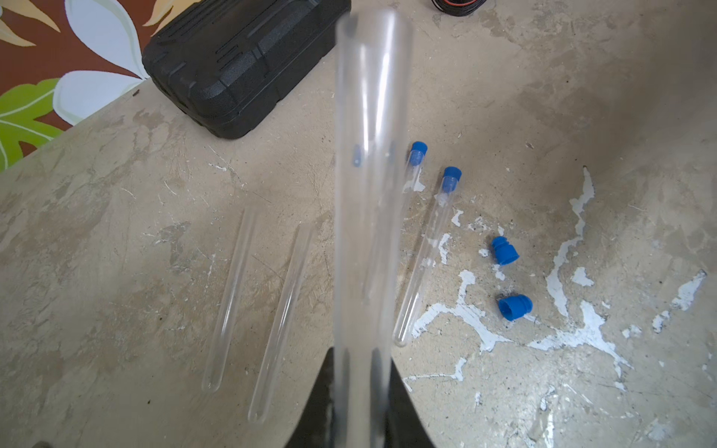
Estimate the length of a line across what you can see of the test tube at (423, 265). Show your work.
Actual size ~ 16.1 cm
Endpoints: (398, 346), (455, 167)
Size in the image = sqrt((455 - 398)**2 + (346 - 167)**2) = 188 px
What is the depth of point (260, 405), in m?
0.196
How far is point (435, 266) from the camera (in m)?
0.225
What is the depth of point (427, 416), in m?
0.184
